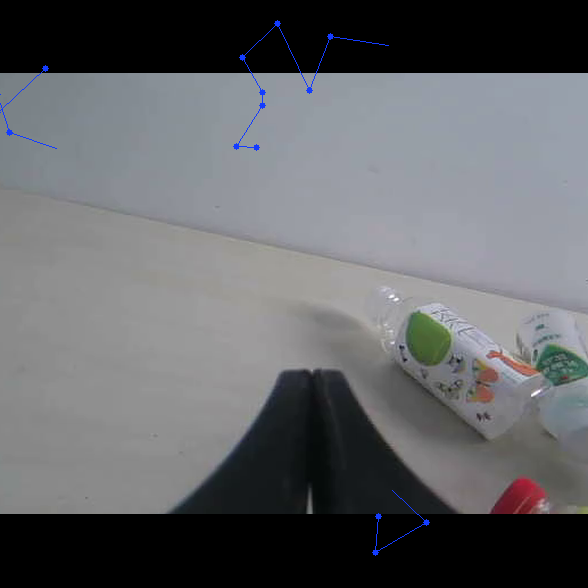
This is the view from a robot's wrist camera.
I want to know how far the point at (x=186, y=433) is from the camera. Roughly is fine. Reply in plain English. The distance from the camera to the point at (x=186, y=433) is 407 mm.
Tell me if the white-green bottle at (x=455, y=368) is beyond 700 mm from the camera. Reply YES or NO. NO.
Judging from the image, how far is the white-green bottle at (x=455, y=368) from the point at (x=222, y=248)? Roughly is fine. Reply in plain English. The estimated distance from the point at (x=222, y=248) to the white-green bottle at (x=455, y=368) is 334 mm.
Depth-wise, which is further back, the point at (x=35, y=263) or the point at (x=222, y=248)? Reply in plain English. In terms of distance to the camera, between the point at (x=35, y=263) and the point at (x=222, y=248) the larger belongs to the point at (x=222, y=248).
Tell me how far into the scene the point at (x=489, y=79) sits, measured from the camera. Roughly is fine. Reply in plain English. The point at (x=489, y=79) has a depth from the camera of 623 mm.
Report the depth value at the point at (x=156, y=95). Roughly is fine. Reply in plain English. The point at (x=156, y=95) sits 633 mm from the camera.
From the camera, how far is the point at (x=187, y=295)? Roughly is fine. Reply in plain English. Looking through the camera, the point at (x=187, y=295) is about 570 mm away.
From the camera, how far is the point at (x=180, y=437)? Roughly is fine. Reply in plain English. The point at (x=180, y=437) lies at roughly 403 mm from the camera.
